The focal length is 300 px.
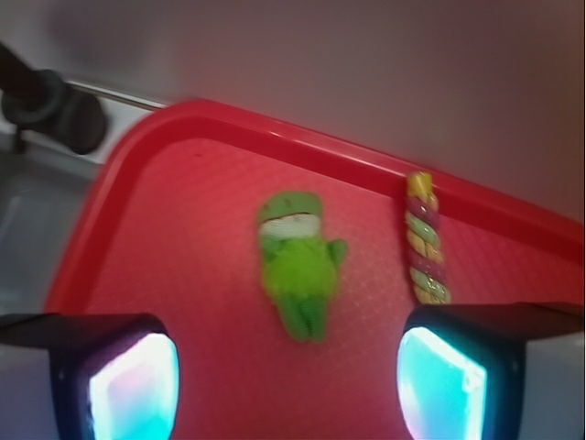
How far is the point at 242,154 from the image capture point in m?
0.216

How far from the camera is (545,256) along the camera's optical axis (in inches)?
7.73

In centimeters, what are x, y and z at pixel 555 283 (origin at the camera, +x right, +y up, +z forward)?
(19.5, -4.2, 19.4)

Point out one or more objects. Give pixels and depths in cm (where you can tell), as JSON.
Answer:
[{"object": "rope", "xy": [426, 243]}, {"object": "green animal", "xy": [299, 263], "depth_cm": 17.8}]

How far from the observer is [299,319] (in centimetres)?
18.0

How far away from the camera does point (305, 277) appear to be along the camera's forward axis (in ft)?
0.580

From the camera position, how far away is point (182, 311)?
19.4cm

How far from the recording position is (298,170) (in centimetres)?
21.4

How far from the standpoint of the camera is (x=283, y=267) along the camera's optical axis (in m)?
0.181

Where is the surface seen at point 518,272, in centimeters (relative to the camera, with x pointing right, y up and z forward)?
(16.4, -3.3, 19.5)

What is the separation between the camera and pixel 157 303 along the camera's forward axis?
0.195 meters
